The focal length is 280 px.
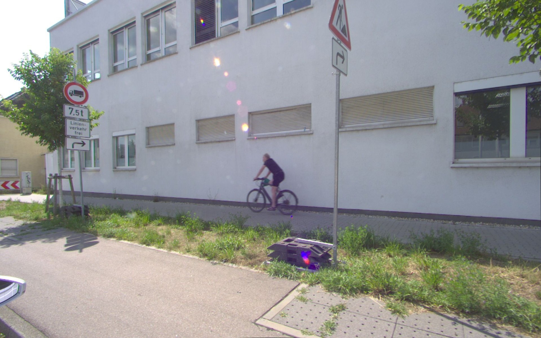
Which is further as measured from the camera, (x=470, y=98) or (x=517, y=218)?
(x=470, y=98)

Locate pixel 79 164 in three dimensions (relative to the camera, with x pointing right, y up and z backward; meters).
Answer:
(-11.11, 0.53, -16.04)

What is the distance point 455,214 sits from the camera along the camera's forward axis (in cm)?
656

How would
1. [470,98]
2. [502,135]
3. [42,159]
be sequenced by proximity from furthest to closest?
[42,159], [502,135], [470,98]

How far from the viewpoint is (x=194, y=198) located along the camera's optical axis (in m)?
11.1

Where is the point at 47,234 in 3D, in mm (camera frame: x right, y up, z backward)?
(-5127, -1334, -6357)

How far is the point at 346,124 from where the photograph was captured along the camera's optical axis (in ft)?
26.4

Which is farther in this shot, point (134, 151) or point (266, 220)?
point (134, 151)

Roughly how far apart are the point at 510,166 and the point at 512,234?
1478 mm

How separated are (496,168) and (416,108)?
85.8 inches

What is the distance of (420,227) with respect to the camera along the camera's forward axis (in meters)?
6.20

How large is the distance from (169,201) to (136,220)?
4.81m

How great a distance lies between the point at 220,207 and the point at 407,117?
6.58m

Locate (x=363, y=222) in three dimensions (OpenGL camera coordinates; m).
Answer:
(2.29, -1.14, -6.85)

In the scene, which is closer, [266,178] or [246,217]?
[246,217]

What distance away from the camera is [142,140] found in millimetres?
12886

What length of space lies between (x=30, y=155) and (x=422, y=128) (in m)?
30.0

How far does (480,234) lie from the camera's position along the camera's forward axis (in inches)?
213

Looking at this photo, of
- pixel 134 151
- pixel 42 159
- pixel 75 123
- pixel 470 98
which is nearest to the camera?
pixel 75 123

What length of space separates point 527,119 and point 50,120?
12.4 metres

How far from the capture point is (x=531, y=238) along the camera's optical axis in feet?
16.6

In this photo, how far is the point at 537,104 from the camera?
32.9 ft

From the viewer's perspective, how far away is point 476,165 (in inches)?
248
